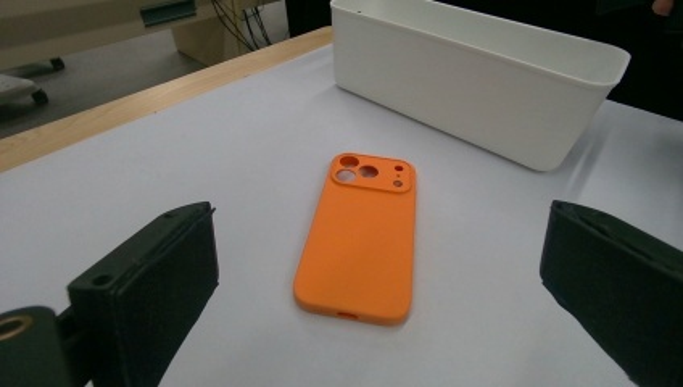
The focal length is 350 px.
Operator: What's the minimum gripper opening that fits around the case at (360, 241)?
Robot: around 7.3 cm
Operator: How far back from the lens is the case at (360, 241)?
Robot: around 24.6 cm
